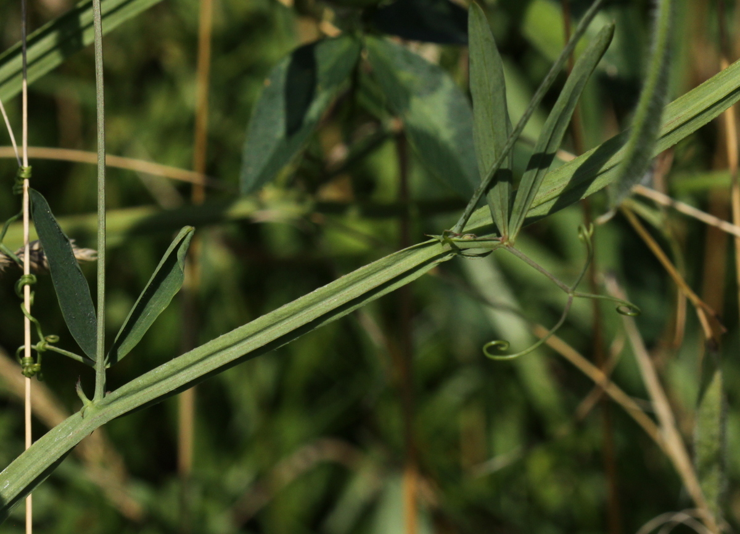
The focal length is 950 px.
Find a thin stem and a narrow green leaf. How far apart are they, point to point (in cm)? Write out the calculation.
Thin stem: at (538, 267), depth ≈ 17.8 cm
Narrow green leaf: at (556, 129), depth ≈ 18.2 cm
Gap across the image ≈ 2.7 cm
Depth gap = 18.2 - 17.8 = 0.4 cm
Distance = √(gap across the image² + depth gap²) = √(2.7² + 0.4²) = 2.7 cm
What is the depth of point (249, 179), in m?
0.239
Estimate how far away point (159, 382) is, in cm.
18.1
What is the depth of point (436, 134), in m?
0.237
